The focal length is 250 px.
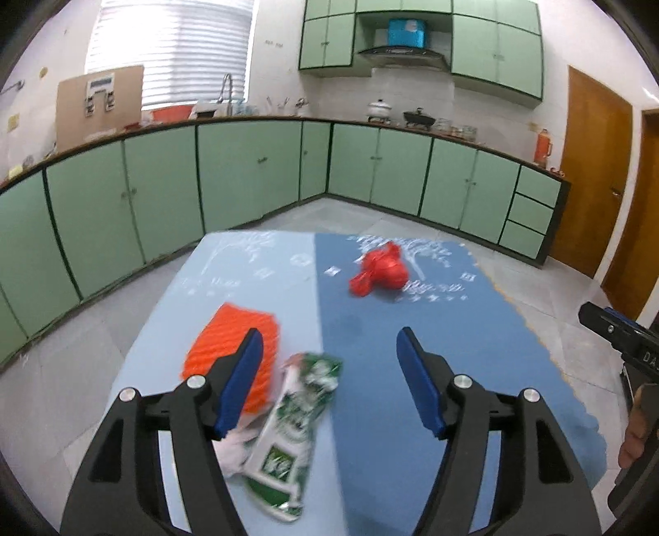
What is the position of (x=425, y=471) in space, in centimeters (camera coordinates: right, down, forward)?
(7.7, 16.5, 14.9)

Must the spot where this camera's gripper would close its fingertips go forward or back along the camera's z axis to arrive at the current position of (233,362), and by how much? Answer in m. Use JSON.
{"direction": "back", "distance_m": 0.046}

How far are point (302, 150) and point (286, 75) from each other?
1041 mm

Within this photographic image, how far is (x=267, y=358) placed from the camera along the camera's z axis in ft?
0.622

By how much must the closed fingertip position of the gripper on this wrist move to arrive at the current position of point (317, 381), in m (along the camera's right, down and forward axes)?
(-0.011, 0.052, 0.056)

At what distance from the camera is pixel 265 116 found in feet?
4.771

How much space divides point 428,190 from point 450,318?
187.2 cm

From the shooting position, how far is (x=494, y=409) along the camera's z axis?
0.203 ft

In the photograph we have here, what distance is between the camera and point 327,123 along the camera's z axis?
206.2cm

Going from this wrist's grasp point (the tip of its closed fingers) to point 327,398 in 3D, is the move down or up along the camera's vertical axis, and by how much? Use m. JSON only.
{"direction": "down", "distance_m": 0.068}

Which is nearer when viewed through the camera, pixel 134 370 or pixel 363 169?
pixel 134 370

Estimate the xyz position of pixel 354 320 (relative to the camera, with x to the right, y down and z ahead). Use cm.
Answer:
(2.7, 6.1, 30.6)

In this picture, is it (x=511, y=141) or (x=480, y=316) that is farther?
(x=511, y=141)

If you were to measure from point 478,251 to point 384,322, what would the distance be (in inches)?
72.17

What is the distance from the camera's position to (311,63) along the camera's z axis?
1.967 meters

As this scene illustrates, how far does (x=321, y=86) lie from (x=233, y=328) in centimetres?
320.5

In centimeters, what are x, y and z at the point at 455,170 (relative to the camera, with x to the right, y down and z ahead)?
(97.5, -79.5, 172.3)

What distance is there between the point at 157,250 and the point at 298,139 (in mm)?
1342

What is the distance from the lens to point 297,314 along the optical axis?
30.7 cm

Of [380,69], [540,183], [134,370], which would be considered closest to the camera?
[134,370]

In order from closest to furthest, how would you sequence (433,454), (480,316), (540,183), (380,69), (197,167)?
(433,454), (480,316), (197,167), (540,183), (380,69)

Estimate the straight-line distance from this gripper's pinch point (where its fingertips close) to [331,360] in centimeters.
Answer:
8.5

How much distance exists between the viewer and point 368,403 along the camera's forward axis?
211mm

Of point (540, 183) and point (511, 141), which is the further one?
point (511, 141)

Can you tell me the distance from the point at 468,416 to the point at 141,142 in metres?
1.425

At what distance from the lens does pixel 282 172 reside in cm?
181.8

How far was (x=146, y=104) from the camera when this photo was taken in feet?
3.570
